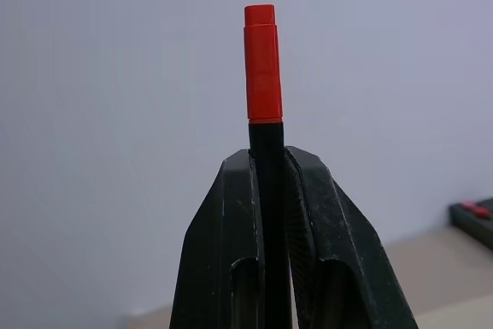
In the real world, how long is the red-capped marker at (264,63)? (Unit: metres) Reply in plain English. Roughly 0.036 meters.
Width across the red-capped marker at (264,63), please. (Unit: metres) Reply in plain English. Approximately 0.010 meters.
